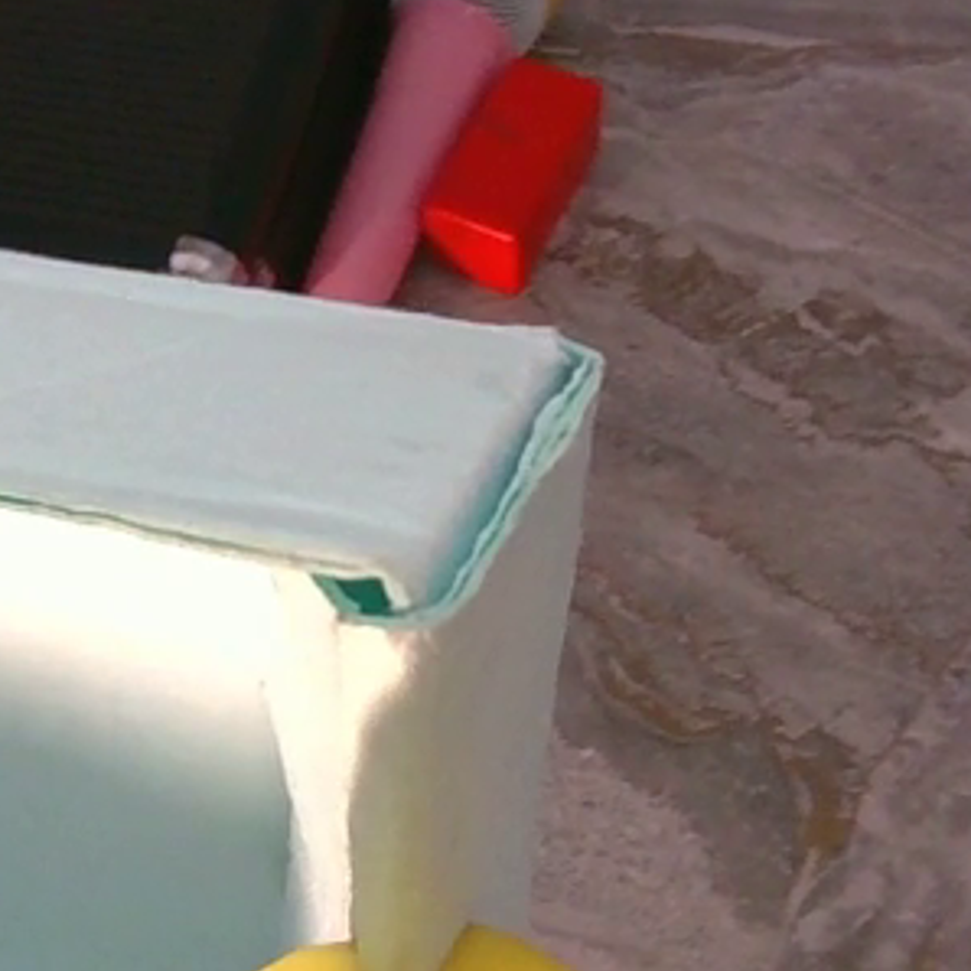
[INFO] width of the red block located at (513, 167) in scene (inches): 1.5
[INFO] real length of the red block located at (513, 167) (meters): 0.067
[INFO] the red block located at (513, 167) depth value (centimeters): 36.1
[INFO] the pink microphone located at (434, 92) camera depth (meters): 0.370
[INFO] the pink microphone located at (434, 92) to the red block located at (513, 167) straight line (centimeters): 3.4
